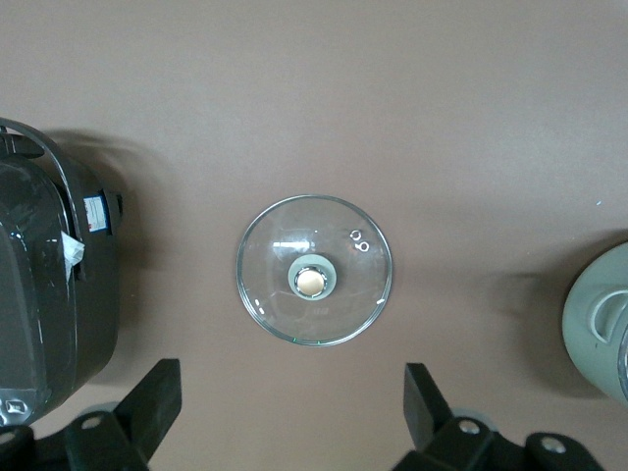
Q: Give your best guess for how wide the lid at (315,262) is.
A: 23.8 cm
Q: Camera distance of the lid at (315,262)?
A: 54.6 cm
